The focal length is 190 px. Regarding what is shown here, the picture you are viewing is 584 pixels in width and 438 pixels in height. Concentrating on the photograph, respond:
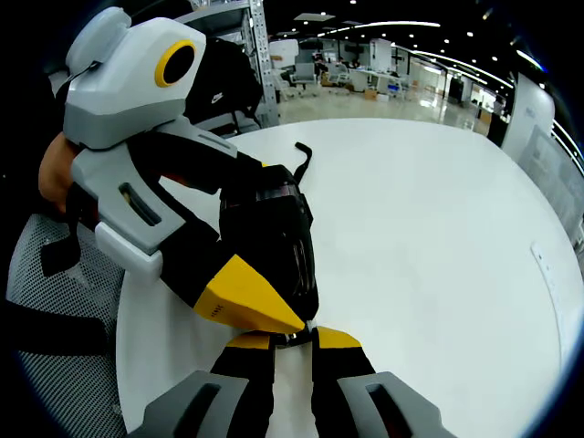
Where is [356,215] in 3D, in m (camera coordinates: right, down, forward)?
(0.064, -0.018, 0.190)

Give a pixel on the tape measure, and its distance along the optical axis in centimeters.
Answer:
(269, 229), 10.0 centimeters

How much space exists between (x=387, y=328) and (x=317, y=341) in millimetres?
71

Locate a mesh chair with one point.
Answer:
[62, 297]

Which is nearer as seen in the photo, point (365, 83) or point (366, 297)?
point (366, 297)

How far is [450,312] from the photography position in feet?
0.383

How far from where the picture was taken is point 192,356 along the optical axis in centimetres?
11.9

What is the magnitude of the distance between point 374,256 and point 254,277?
11.8cm

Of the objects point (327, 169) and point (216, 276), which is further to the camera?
point (327, 169)

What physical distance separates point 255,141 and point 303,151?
4.27 inches

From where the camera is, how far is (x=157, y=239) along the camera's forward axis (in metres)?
0.063

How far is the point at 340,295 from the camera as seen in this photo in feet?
0.469

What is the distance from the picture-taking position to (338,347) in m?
0.076

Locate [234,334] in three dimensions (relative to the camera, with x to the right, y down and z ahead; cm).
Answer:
(-4.6, 8.0, 13.3)

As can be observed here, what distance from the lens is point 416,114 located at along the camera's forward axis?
8.543ft

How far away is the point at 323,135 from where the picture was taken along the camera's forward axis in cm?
31.5

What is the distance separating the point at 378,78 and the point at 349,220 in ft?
15.711

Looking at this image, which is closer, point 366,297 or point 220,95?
point 366,297

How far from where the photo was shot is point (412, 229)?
0.570ft
